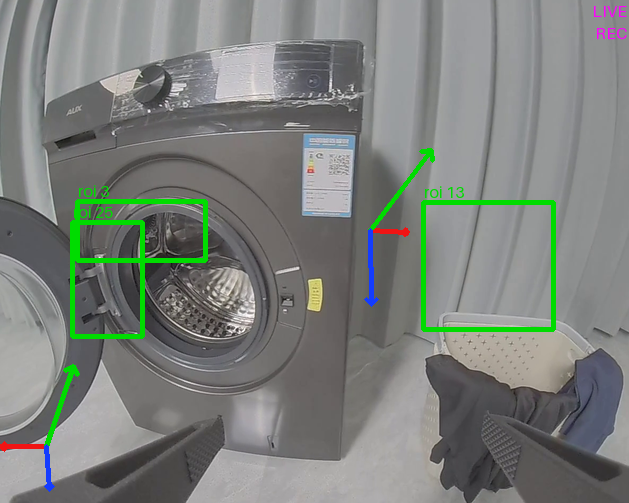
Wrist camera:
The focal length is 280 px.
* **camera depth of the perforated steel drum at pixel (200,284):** 77.3 cm
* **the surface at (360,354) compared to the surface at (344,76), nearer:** the surface at (344,76)
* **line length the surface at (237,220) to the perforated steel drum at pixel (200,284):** 44.5 cm
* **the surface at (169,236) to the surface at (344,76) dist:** 66.9 cm
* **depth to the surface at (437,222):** 92.5 cm
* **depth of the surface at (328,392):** 47.8 cm
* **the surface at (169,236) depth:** 77.5 cm
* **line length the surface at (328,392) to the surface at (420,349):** 66.6 cm
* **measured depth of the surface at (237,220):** 41.0 cm
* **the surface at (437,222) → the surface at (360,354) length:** 56.6 cm
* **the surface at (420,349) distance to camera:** 100.0 cm
